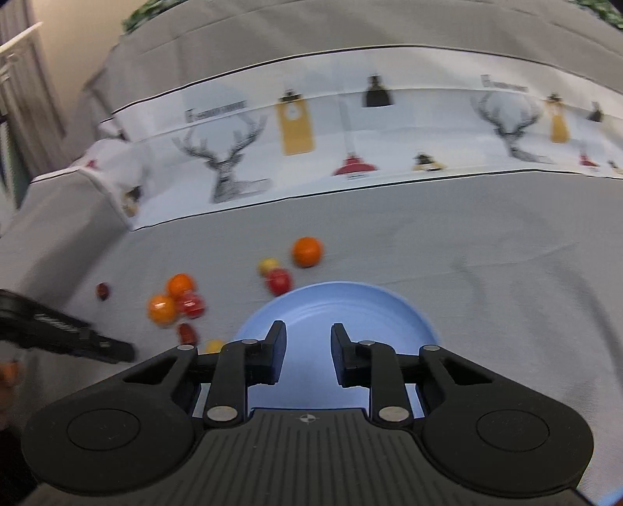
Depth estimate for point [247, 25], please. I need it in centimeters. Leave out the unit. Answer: 43.1
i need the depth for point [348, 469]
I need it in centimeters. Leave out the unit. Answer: 4.2
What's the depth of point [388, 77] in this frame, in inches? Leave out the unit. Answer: 18.4
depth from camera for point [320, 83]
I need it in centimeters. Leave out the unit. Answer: 48.8
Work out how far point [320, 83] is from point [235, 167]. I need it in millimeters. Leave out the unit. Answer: 240
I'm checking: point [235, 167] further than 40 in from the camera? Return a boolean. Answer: false
